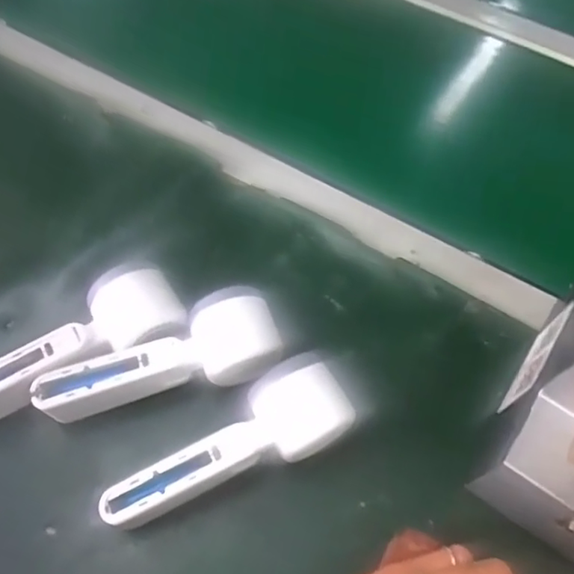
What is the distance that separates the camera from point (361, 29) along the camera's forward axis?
135.2cm

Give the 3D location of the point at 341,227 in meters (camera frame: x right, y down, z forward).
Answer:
(0.045, -0.050, 0.473)

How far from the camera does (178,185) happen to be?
48.5cm

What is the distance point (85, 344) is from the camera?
0.384 m

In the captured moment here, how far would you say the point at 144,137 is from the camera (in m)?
0.494

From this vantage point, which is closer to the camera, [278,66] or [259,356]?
[259,356]

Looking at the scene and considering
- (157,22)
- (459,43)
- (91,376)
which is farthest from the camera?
(459,43)

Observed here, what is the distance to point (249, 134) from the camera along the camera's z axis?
4.420 feet

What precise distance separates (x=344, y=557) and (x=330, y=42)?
1.220 m

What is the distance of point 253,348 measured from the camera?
39.2 centimetres

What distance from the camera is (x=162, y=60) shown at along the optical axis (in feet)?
3.709

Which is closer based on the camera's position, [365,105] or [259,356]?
[259,356]

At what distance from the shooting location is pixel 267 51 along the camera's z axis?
126.4cm

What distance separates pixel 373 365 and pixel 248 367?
9.4cm

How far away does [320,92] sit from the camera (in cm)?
136.7

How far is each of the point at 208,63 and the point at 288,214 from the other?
840mm

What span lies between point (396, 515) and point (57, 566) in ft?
0.711

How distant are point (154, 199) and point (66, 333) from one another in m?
0.150

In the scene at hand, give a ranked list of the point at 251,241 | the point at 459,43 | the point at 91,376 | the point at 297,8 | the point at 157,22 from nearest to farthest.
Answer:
the point at 91,376 → the point at 251,241 → the point at 157,22 → the point at 297,8 → the point at 459,43

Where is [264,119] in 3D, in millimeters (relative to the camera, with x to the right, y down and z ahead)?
(-53, -403, 1367)

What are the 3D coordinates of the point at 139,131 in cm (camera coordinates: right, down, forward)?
(-12.9, -13.6, 49.6)

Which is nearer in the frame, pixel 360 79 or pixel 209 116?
pixel 209 116

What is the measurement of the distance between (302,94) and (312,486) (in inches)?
45.04
